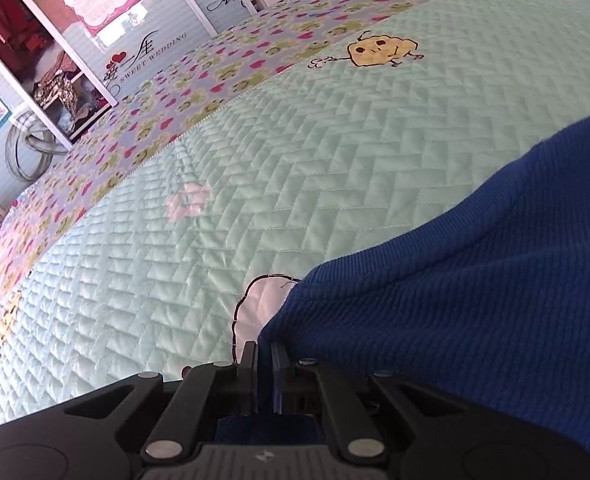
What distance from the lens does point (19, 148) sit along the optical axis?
1.45 metres

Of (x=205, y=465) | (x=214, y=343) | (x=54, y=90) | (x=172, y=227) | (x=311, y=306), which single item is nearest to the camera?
(x=205, y=465)

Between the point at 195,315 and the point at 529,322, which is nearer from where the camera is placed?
the point at 529,322

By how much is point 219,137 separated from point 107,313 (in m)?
0.20

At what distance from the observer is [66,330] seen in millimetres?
243

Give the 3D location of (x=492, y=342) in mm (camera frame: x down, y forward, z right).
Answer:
(35, 105, 72)

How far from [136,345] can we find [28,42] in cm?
217.0

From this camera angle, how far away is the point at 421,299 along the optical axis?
0.421 ft

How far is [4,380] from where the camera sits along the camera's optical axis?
0.817 feet

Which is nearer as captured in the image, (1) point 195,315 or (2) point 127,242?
(1) point 195,315

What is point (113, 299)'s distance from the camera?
236mm

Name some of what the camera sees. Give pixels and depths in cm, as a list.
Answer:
- flowered border strip [223, 74]: 53.7 cm
- mint-green quilted bedspread [269, 175]: 24.6 cm
- blue knit sweater [477, 304]: 11.6 cm

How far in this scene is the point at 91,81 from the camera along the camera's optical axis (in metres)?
1.47

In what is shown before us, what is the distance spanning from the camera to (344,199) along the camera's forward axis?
0.20 metres

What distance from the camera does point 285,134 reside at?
10.93 inches

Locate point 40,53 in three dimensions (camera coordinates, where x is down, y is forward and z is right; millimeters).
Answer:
(-1138, 1361, -1433)

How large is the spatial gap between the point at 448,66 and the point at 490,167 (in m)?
0.14

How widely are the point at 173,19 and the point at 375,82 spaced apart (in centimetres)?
171.6
